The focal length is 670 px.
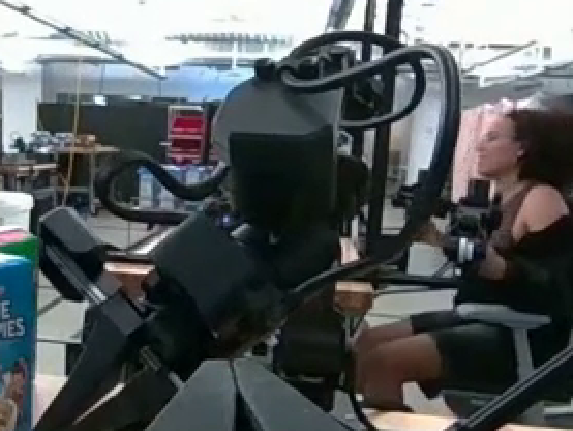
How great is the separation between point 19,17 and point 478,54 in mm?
3584

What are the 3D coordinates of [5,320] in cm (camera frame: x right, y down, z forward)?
(-17.3, 6.4, 38.9)

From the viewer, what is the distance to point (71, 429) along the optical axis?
295 mm

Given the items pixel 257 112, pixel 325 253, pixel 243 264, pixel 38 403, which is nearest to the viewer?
pixel 243 264

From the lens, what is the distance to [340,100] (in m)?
0.343

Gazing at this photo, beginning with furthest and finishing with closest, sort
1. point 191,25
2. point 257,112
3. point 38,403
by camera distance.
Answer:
point 191,25
point 38,403
point 257,112

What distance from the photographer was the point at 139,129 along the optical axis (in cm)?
534.8

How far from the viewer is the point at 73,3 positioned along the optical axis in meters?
5.257

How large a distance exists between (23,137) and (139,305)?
17.790ft

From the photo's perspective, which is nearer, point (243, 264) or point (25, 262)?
point (243, 264)

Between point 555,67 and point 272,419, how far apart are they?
5.856m

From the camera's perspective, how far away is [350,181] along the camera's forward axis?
15.67 inches

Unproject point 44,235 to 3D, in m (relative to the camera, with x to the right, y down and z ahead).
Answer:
(-0.129, 0.010, 0.344)

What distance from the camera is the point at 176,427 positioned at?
76 millimetres

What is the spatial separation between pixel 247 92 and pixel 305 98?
1.17 inches

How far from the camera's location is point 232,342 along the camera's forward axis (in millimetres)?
321

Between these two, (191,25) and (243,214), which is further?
(191,25)

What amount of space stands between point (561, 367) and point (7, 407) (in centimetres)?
55.9

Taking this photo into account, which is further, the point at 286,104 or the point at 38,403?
the point at 38,403

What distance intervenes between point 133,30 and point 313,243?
533.8cm

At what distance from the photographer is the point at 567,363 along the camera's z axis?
0.721 metres

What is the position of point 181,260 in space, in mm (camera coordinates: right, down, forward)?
(-47, 20, 296)

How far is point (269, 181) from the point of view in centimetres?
33.8
